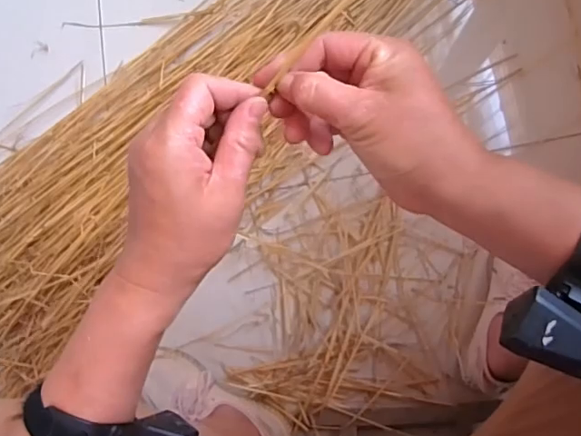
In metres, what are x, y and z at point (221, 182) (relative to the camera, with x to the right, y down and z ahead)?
(-0.036, -0.018, 0.290)

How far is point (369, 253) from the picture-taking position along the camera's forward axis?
2.371 ft

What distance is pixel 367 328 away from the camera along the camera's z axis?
2.320 ft

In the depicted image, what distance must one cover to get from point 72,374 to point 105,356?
0.075 feet

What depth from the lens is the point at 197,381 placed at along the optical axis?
0.69 m

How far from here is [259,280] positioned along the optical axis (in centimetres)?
73.4

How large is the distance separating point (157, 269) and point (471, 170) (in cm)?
17.0

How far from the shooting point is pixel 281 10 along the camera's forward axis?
0.71m

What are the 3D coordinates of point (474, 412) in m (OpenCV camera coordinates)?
(0.243, 0.256, 0.672)

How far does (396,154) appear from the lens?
273 mm

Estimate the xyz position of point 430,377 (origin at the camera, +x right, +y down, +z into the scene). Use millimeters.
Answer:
(192, 218, 722)

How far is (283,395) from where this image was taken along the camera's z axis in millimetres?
722

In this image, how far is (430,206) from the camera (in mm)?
286

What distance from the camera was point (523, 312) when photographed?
268 millimetres
